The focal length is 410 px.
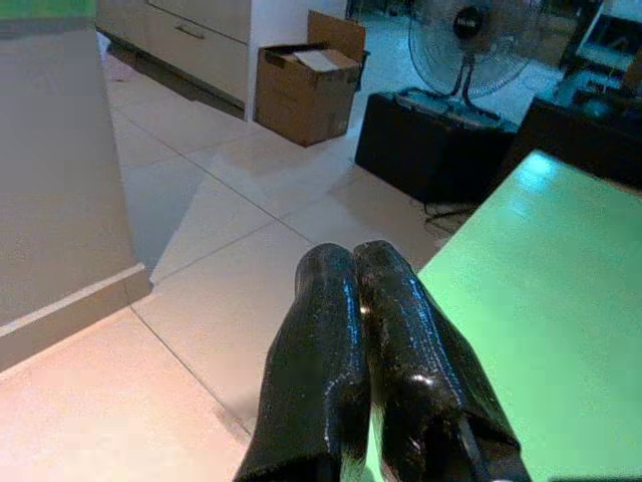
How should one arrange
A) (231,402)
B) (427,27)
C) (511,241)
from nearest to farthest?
(511,241), (231,402), (427,27)

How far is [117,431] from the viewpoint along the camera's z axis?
79.5 cm

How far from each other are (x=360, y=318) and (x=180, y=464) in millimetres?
858

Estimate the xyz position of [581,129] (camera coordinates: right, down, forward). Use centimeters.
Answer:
(58.4, -23.9, 90.1)

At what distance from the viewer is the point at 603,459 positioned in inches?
10.23

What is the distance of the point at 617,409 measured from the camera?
292 mm

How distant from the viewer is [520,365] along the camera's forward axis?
0.309 metres

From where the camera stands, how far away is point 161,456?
0.771m

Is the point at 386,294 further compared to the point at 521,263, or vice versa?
the point at 521,263

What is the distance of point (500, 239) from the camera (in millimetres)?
438

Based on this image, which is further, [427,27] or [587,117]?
[427,27]

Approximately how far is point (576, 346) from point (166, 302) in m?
0.925

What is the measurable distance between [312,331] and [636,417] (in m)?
0.342

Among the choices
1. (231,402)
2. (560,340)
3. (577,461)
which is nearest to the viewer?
(577,461)

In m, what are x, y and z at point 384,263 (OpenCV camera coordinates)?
(0.013, 0.006, 0.082)

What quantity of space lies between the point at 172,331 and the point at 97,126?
488 mm

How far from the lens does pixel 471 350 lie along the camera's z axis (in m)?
0.067

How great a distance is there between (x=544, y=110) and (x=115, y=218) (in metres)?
1.002

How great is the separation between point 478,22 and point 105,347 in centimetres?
139.4

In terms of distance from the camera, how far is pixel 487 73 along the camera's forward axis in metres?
1.350

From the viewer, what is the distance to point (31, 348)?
87.5cm

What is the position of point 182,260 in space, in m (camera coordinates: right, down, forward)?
(-0.391, 0.070, 1.141)

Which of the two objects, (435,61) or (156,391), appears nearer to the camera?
(156,391)
